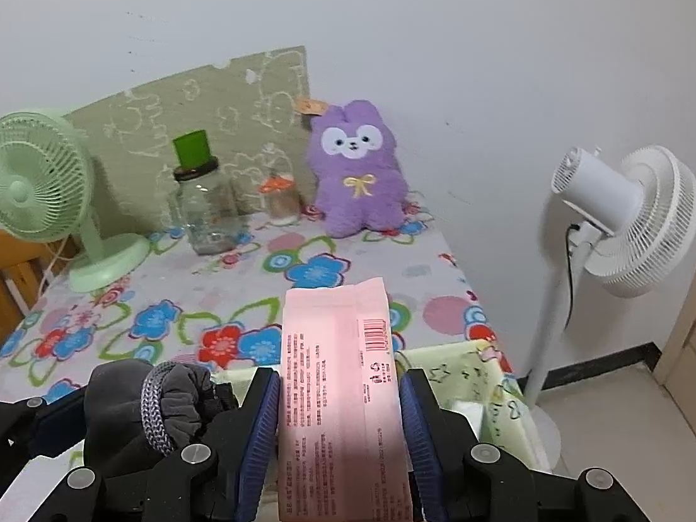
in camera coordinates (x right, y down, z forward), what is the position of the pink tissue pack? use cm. (0.1, 5.1, 10.4)
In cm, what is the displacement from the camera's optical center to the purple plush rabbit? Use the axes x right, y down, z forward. (1.7, -19.1, 54.1)
